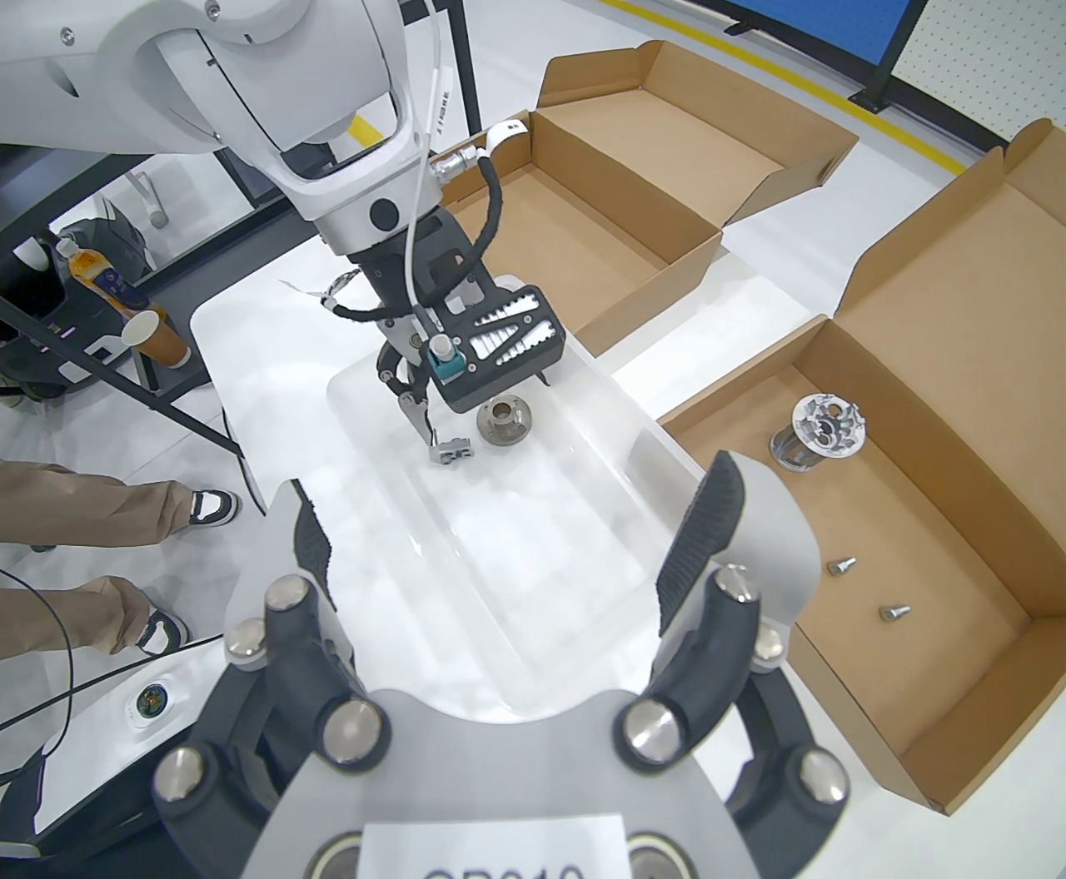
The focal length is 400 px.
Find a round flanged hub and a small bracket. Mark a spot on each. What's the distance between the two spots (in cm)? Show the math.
Round flanged hub: pixel (504, 419), depth ≈ 38.5 cm
Small bracket: pixel (451, 450), depth ≈ 37.9 cm
Offset in the image plane ≈ 5.7 cm
Depth offset = 38.5 − 37.9 = 0.6 cm
Straight-line distance = √(offset in the image plane² + depth offset²) = √(5.7² + 0.6²) = 5.7 cm
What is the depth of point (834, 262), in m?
1.117
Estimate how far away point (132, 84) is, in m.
0.150
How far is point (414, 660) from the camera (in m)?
0.328
